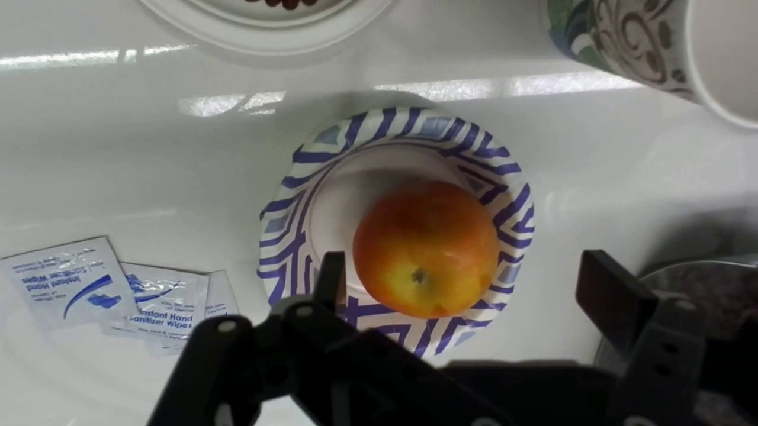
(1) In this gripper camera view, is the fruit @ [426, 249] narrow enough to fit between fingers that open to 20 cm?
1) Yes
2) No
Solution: 1) Yes
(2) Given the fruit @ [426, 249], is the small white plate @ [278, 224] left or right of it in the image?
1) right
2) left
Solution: 2) left
